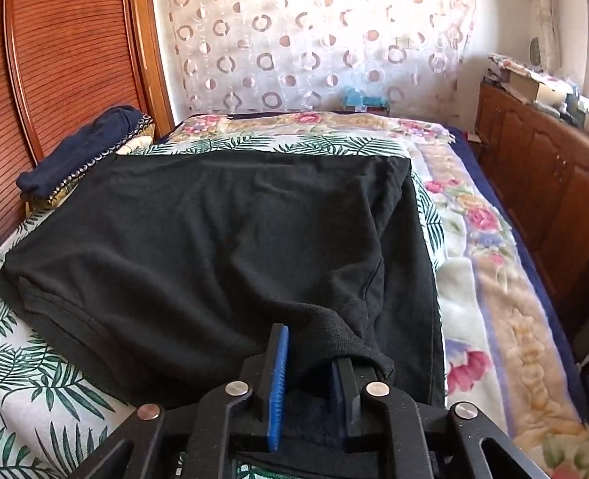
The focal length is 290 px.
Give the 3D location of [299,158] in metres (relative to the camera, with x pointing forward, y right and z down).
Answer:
(0.388, 0.006, -0.110)

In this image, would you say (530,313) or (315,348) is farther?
(530,313)

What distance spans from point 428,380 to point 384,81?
81.23 inches

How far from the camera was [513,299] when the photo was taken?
45.5cm

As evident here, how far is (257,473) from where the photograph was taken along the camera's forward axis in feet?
0.38

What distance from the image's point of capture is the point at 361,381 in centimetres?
8.1

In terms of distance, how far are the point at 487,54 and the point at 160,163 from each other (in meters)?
2.13

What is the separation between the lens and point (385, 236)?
0.25 m

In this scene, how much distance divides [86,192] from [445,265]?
2.174 ft

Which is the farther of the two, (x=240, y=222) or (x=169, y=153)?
(x=169, y=153)

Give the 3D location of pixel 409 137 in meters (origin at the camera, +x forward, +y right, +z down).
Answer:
(1.167, 0.492, -0.453)

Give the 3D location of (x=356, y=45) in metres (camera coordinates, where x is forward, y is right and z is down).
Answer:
(1.651, 0.402, -1.321)

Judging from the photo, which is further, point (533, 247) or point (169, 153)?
point (533, 247)

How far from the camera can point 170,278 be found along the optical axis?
225mm

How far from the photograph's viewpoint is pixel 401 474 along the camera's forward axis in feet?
0.14

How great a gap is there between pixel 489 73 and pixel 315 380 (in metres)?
2.21

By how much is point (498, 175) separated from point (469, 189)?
90.9 centimetres

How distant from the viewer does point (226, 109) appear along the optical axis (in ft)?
6.98

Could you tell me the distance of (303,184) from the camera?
12.87 inches

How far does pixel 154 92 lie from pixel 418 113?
1990 mm

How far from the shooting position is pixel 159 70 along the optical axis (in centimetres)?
191.7

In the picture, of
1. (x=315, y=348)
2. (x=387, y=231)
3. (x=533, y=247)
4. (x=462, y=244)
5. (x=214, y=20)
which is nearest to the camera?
(x=315, y=348)

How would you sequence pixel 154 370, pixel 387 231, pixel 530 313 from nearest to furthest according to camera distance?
pixel 154 370
pixel 387 231
pixel 530 313
